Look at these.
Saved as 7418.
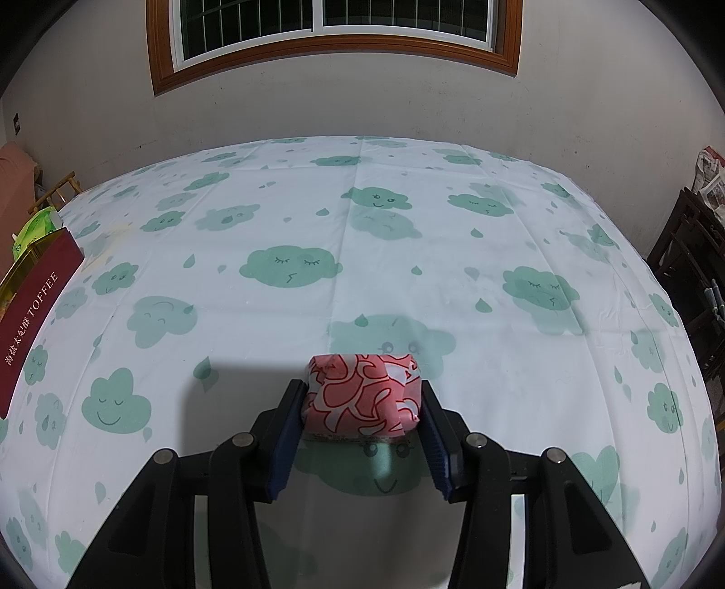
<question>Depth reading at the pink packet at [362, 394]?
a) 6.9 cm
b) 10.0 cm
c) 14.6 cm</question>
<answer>b</answer>
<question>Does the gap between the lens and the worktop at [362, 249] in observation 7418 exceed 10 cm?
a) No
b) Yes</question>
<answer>b</answer>
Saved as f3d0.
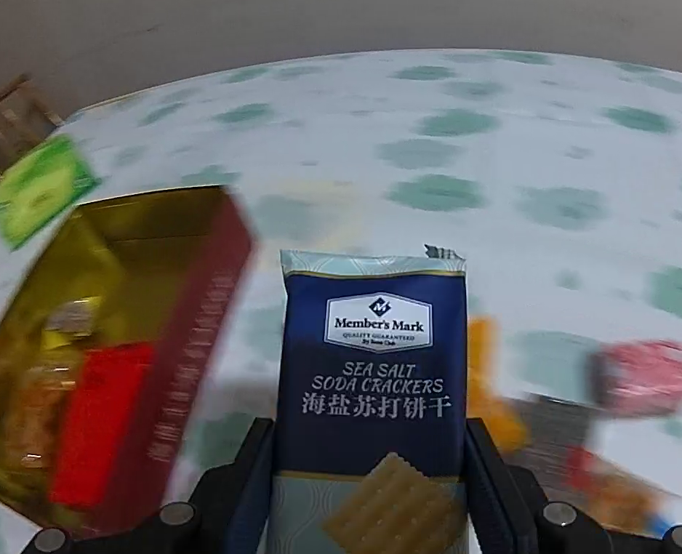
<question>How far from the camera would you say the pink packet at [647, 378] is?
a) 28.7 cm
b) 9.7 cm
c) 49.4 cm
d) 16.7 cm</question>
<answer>d</answer>
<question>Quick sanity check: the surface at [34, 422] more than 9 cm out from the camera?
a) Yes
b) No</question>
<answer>a</answer>
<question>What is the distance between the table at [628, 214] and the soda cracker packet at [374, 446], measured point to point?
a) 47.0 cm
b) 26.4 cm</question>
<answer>b</answer>
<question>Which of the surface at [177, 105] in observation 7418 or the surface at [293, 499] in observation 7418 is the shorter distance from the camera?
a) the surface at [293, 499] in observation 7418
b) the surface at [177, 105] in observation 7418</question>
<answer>a</answer>
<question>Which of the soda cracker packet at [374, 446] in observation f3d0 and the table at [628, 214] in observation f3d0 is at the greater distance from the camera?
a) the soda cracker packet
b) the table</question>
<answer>b</answer>
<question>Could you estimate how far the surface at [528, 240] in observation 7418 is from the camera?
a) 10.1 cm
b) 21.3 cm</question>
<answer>b</answer>
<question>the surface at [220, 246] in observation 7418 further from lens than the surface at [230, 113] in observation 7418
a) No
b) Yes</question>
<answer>a</answer>
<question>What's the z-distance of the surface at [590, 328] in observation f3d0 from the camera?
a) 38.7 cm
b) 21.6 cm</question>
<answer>b</answer>
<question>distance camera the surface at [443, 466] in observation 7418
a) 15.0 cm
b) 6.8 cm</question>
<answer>b</answer>
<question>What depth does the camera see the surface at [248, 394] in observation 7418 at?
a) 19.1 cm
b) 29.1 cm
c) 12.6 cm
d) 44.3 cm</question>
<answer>c</answer>
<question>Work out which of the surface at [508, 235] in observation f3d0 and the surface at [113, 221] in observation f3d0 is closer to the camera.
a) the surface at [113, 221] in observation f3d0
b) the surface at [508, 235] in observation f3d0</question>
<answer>b</answer>
